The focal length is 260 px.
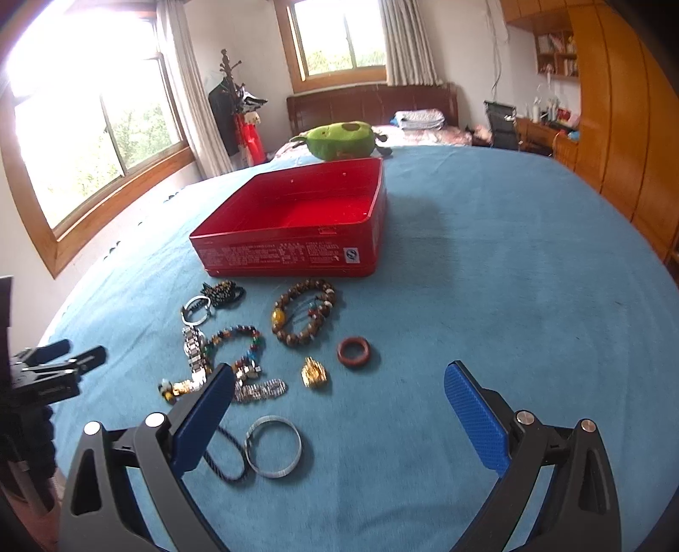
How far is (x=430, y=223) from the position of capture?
0.346 m

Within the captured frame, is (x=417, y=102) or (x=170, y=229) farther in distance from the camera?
(x=417, y=102)

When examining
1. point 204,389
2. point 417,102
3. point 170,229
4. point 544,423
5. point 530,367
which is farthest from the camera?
point 417,102

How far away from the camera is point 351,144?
57.2 cm

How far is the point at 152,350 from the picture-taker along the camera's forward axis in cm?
26.0

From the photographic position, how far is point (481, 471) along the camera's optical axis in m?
0.129

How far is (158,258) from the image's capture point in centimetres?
43.5

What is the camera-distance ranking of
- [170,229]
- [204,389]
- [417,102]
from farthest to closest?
1. [417,102]
2. [170,229]
3. [204,389]

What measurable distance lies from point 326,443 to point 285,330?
12.0 centimetres

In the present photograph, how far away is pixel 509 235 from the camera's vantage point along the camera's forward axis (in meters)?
0.300

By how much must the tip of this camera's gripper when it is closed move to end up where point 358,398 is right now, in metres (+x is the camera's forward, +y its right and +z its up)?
(0.063, 0.014, -0.048)

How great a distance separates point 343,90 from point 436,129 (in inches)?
41.50

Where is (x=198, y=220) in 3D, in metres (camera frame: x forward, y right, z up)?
(0.531, -0.329, 0.163)

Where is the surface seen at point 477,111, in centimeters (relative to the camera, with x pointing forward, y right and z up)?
(201.5, 147.4, 191.5)

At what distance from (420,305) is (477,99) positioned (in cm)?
298.5

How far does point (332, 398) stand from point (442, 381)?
3.49 inches

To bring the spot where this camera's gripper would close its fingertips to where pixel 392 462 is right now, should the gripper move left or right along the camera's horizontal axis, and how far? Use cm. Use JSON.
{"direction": "right", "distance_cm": 3.6}

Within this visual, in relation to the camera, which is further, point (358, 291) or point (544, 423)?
point (358, 291)

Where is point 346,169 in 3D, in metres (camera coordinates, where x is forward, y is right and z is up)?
(0.424, 0.013, 0.211)

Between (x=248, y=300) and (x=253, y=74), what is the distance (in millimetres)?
3088

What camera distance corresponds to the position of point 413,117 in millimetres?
1921

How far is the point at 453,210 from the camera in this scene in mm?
364

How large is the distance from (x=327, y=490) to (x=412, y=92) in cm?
292.8

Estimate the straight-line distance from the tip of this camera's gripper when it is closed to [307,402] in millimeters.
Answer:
90

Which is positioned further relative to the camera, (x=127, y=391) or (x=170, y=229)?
(x=170, y=229)

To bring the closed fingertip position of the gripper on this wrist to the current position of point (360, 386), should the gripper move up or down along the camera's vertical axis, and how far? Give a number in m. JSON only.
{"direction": "down", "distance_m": 0.041}

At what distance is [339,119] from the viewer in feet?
7.632
